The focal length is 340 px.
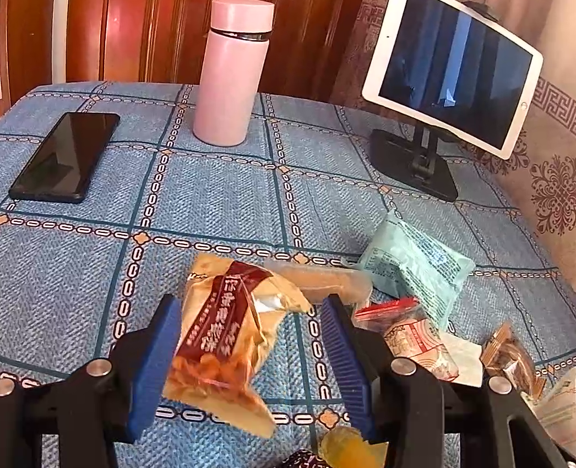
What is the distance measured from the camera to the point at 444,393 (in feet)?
0.240

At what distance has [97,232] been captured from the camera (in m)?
0.230

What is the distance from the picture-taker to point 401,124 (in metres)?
0.575

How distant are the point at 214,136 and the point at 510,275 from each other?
38.5 centimetres

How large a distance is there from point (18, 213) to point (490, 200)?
60.5 cm

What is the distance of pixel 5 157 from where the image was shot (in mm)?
252

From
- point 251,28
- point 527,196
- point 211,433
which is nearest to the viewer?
point 211,433

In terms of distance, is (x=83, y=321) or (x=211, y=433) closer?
(x=211, y=433)

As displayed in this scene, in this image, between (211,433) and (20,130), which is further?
(20,130)

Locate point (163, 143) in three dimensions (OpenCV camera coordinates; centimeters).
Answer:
(-13.3, -9.8, 34.1)

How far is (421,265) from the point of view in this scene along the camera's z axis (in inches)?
10.28

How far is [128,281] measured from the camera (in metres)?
0.209

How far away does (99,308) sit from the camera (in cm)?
18.7

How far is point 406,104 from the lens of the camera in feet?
1.248

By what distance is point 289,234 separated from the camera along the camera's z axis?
28.9 centimetres

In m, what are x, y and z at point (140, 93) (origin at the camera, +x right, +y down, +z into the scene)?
(-0.208, -0.201, 0.423)

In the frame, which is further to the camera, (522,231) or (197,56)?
(197,56)

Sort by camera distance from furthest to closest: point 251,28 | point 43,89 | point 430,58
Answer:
point 43,89 > point 430,58 > point 251,28

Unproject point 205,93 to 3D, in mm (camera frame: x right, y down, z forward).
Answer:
(-86, -150, 333)

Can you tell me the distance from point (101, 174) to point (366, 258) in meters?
0.247

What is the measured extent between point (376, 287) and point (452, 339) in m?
0.076

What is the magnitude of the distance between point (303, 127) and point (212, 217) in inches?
9.64

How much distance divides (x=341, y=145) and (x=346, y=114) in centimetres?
12.1
